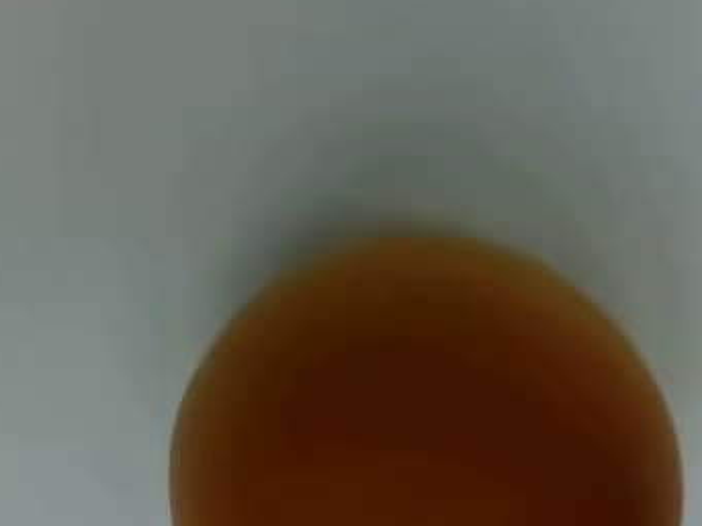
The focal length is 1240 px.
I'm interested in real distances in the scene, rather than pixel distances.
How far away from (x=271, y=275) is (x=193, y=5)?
0.040m

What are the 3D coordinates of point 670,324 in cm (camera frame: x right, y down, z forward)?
(4.8, 0.9, 18.5)

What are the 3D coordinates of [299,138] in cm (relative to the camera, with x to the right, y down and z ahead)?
(-0.7, -1.8, 18.2)

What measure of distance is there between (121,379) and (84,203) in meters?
0.028

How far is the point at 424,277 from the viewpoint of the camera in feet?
0.548

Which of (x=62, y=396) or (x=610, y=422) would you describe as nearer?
(x=610, y=422)

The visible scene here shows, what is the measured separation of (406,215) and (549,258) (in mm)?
22

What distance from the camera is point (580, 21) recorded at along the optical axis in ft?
0.572

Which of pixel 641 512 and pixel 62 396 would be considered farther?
pixel 62 396

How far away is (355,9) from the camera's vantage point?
0.579ft

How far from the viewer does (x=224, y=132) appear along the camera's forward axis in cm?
18.3

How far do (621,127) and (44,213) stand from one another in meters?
0.086

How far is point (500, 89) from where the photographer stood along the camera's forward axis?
17.8 cm

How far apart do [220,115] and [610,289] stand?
0.206 ft

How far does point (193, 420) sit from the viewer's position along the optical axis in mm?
176

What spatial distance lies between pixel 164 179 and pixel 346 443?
55 mm

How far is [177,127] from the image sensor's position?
183 millimetres

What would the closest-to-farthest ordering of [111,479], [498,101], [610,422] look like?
[610,422], [498,101], [111,479]

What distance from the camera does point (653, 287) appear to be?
184 millimetres

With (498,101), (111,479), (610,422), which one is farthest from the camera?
(111,479)

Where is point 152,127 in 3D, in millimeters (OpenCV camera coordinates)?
(-29, -19, 184)

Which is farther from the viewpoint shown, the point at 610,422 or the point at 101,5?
the point at 101,5

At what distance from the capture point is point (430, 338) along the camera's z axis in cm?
15.7
